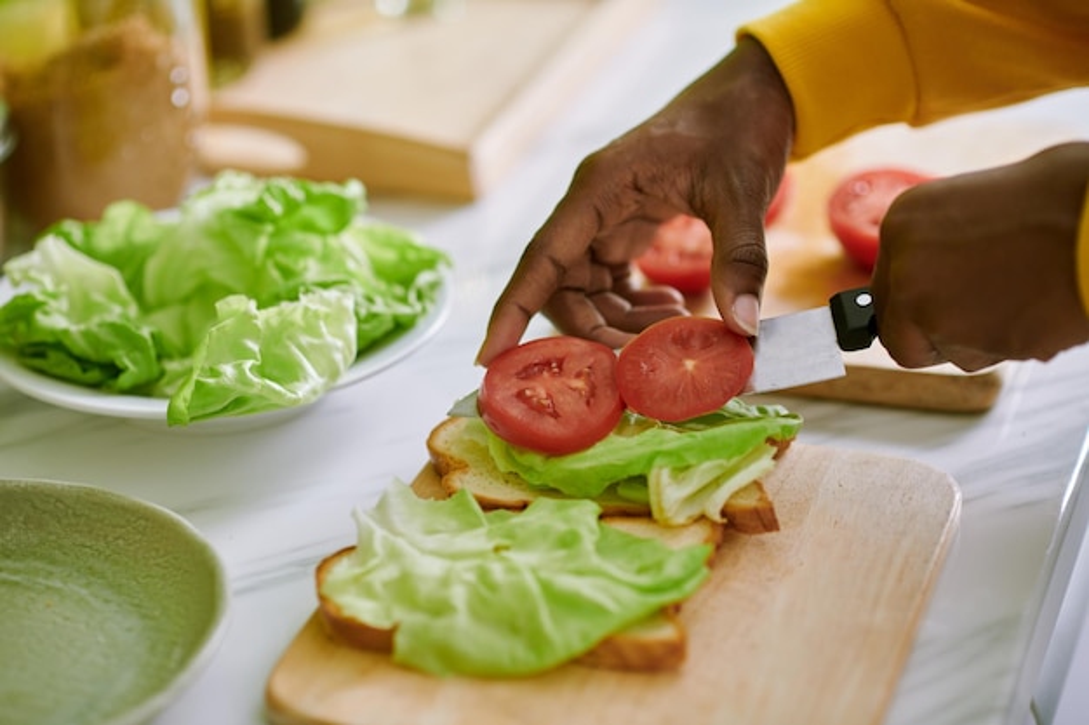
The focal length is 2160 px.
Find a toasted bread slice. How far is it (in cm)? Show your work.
Pixel: (607, 654)
Endpoints: (322, 612), (677, 605)
Size in the image = sqrt((677 - 322)^2 + (612 - 605)^2) = 355 px
Real size: about 14.5 cm
Distance from the camera = focal length * real size / size in the image = 2160 * 14.5 / 355 = 88.2 cm
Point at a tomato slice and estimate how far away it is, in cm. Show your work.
Pixel: (552, 395)
Endpoints: (477, 402), (616, 388)
Size in the image = sqrt((616 - 477)^2 + (402 - 388)^2) = 140 px
Real size: about 6.5 cm
Distance from the camera = focal length * real size / size in the image = 2160 * 6.5 / 140 = 100.3 cm
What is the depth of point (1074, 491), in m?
1.034
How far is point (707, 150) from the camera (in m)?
1.095
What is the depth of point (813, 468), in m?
1.013
